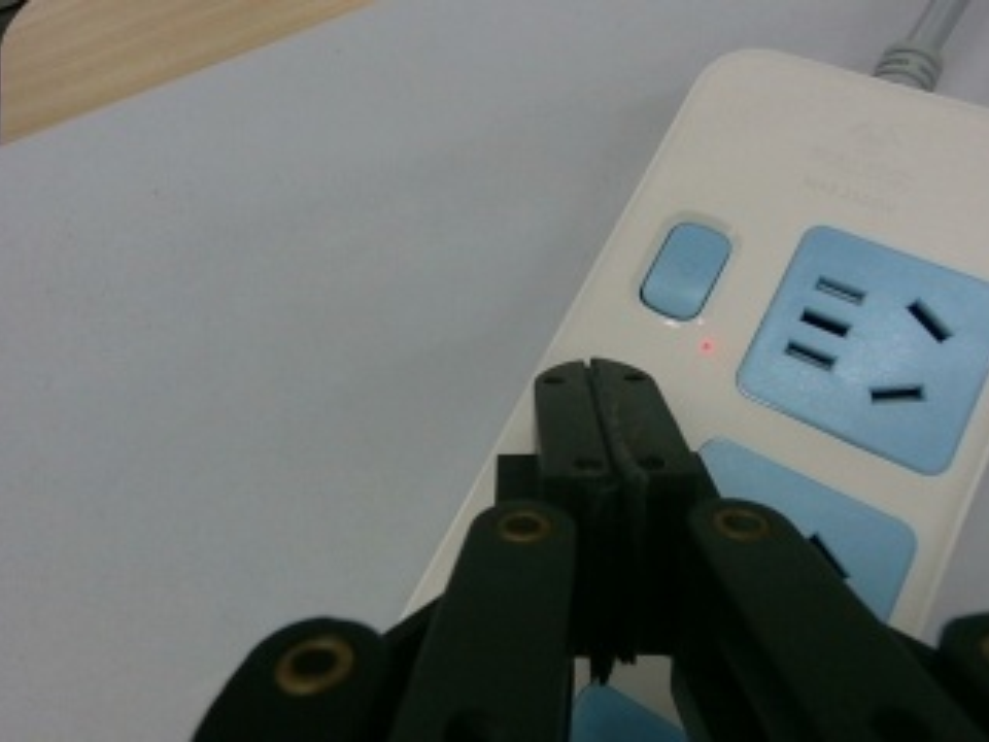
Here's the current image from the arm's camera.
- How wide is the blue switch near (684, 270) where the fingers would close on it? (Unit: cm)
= 1.1
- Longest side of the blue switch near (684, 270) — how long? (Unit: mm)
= 18
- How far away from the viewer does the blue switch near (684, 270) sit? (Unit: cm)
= 11.8
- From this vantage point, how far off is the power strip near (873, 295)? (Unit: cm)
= 11.0
